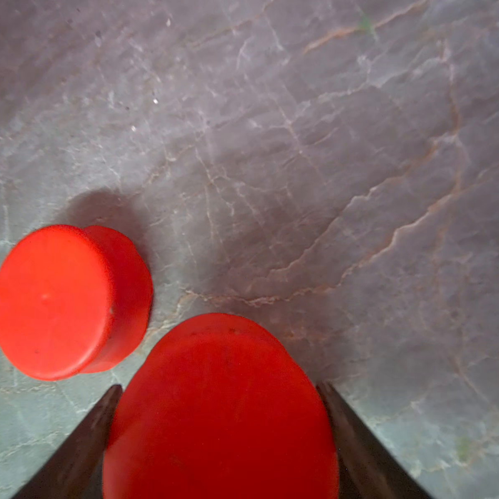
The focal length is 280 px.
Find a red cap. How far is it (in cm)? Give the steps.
Position in the image: (72, 288)
Edge pixels: (56, 225), (86, 371)
Size in the image = √((86 − 56)² + (371 − 225)²) = 149 px
Real size ≈ 6.1 cm
Depth = focal length × real size ÷ size in the image = 280 × 6.1 ÷ 149 = 11.5 cm
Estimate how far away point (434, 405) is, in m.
0.112
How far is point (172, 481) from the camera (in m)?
0.068
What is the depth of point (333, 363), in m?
0.122
